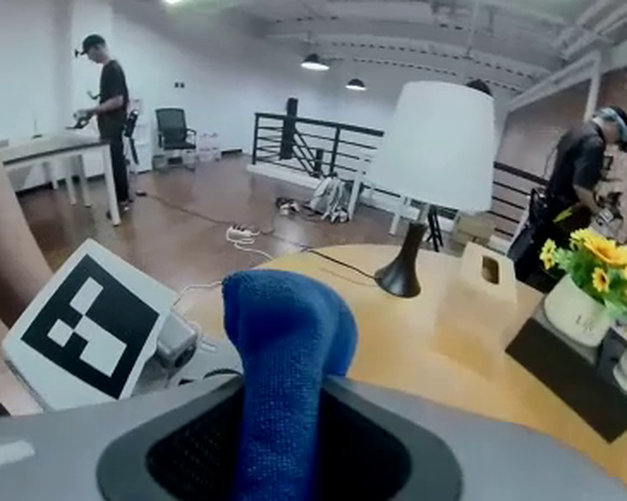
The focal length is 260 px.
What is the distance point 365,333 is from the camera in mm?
392

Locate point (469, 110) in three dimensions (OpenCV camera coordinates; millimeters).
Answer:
(220, -192, 312)

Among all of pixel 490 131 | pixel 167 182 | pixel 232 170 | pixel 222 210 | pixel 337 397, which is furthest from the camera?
pixel 232 170

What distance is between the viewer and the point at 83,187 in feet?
6.95

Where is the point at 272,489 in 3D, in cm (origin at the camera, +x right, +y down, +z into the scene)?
(-1.1, 7.7, 6.5)

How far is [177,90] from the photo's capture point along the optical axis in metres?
3.34

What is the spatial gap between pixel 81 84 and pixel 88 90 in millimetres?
115

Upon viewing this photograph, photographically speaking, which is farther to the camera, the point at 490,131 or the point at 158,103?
the point at 158,103

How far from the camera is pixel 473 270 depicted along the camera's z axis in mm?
451

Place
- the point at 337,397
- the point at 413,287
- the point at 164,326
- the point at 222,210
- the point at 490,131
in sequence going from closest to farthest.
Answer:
the point at 337,397 < the point at 164,326 < the point at 490,131 < the point at 413,287 < the point at 222,210

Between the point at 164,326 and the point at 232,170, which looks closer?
the point at 164,326

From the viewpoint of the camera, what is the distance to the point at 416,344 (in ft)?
1.27

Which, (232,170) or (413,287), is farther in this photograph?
(232,170)

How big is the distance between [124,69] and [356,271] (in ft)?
13.99

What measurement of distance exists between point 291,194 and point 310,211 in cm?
55.3

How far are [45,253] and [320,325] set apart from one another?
244.8cm

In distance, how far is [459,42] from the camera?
9.487 feet

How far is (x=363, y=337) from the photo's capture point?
0.39 metres

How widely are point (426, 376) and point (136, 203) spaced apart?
9.650ft

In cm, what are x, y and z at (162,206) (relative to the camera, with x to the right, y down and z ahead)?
(-154.6, -45.5, 238.5)

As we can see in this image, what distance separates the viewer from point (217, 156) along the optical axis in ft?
13.72

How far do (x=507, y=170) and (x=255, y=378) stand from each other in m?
3.38

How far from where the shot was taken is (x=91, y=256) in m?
0.10
